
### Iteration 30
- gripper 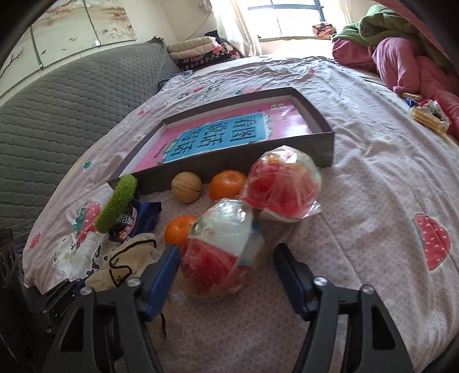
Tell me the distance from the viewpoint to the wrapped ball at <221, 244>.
9.4 cm
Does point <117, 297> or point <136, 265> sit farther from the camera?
point <136, 265>
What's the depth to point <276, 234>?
13.2 cm

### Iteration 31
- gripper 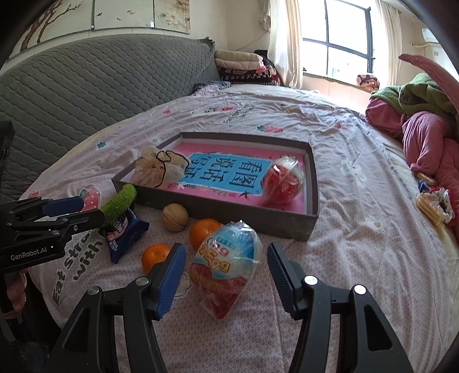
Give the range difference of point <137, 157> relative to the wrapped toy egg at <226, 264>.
26.0 cm
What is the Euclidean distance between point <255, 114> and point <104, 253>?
59.9 cm

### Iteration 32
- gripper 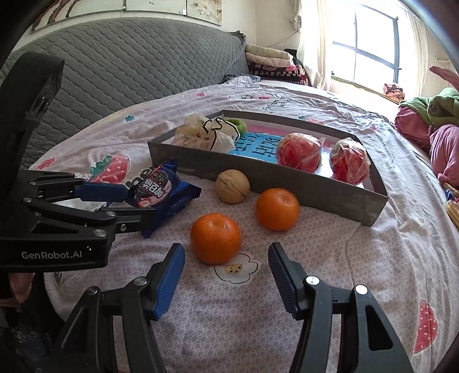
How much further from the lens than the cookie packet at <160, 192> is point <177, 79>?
66.6 cm
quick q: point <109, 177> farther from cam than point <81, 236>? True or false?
true
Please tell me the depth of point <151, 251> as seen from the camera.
13.4 cm
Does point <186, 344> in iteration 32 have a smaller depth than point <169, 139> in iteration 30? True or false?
true

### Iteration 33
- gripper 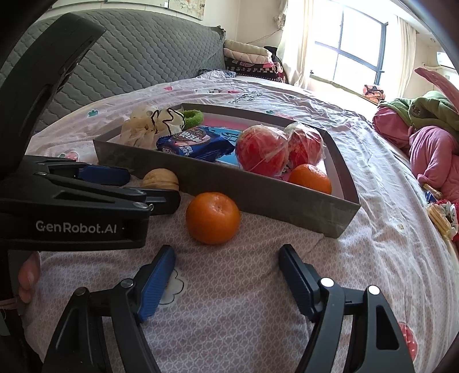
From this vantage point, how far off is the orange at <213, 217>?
11.1 cm

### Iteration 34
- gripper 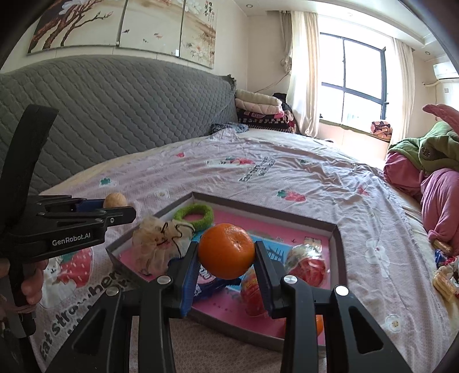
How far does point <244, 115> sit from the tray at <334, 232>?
182.9 cm
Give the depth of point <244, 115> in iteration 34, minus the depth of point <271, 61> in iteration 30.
113.6 cm
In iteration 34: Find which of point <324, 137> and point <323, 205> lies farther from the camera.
point <324, 137>
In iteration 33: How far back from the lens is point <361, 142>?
35.2 cm
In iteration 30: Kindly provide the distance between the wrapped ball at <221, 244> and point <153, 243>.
6.7 cm
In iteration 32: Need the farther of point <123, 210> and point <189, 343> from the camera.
point <123, 210>
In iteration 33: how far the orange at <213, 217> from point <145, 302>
6.5 cm
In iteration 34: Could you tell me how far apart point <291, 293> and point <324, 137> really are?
289.8 cm
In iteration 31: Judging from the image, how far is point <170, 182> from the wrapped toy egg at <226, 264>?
18.0 cm
